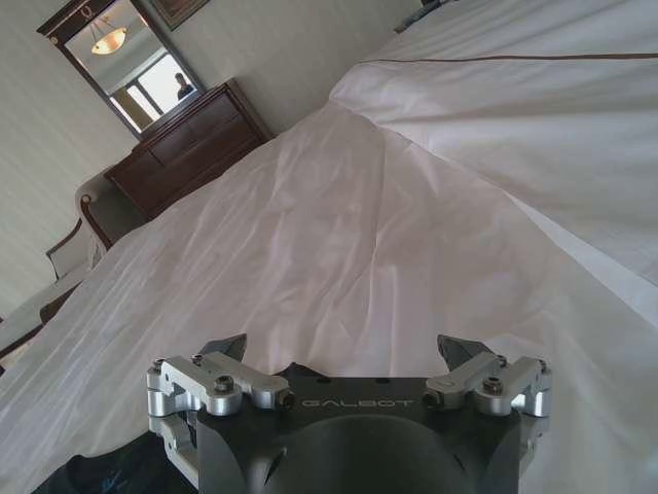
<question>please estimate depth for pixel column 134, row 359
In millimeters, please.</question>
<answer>658 mm.</answer>
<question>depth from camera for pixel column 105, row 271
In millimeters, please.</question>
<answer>1347 mm.</answer>
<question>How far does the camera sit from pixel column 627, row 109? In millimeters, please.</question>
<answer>324 mm.</answer>
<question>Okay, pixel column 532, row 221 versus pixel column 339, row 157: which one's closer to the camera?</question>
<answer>Pixel column 532, row 221.</answer>
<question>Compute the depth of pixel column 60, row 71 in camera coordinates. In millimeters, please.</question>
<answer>2990 mm.</answer>
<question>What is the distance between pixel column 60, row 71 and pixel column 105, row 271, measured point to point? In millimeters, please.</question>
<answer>2495 mm.</answer>
